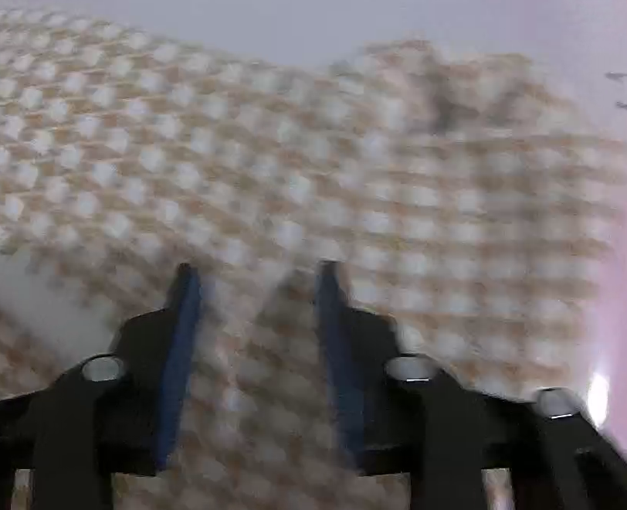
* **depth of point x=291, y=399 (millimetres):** 123
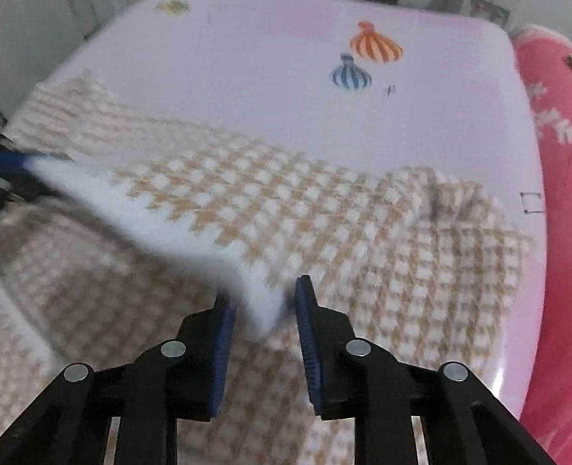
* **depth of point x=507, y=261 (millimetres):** 141
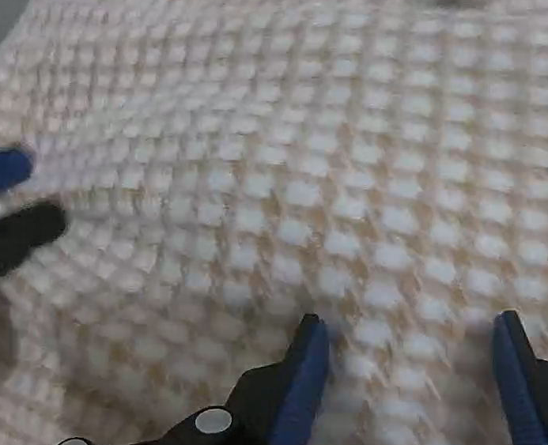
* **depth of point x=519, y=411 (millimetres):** 78
